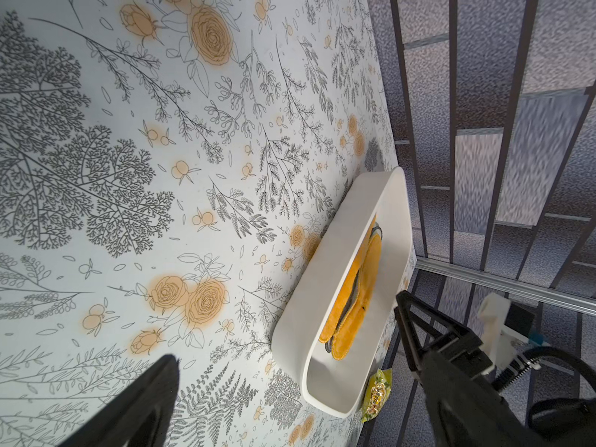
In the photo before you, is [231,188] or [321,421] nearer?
[231,188]

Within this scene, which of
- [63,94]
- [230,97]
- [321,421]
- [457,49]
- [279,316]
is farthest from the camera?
[321,421]

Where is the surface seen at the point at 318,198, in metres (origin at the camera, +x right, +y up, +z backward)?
(0.030, 0.034, -0.366)

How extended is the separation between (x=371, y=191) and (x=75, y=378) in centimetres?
36.5

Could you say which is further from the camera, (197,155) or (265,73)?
(265,73)

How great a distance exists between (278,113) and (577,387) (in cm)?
98.0

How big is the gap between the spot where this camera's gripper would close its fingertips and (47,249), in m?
0.16

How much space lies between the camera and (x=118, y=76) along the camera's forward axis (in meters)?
0.16

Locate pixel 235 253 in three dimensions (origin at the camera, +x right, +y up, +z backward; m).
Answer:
(-0.065, -0.029, -0.262)

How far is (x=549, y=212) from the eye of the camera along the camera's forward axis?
1.894ft

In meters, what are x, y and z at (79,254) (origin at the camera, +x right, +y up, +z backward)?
(-0.142, -0.019, -0.162)

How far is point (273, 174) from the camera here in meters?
0.29

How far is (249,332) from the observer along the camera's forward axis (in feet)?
0.98

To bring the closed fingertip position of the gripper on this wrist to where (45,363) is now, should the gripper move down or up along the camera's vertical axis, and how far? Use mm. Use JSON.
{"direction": "down", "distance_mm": 32}

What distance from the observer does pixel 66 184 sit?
151 mm

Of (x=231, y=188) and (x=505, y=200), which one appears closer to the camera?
(x=231, y=188)

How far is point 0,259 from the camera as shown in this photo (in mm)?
136

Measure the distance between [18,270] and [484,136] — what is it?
67.5 cm

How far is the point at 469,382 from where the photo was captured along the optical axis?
7.8cm

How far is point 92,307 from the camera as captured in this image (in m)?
0.17

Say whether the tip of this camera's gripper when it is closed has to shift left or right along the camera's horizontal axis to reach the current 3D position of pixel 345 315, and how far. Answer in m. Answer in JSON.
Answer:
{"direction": "right", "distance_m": 0.081}

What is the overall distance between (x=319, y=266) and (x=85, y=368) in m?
0.25

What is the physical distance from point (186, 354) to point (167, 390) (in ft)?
0.56

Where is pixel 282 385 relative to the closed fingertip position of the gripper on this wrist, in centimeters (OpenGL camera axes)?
(-2.2, -17.4, -27.8)

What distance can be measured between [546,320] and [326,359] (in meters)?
0.75

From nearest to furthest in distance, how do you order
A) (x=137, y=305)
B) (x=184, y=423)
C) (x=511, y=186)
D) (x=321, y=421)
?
(x=137, y=305) → (x=184, y=423) → (x=321, y=421) → (x=511, y=186)

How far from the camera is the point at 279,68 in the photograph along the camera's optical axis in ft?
0.87
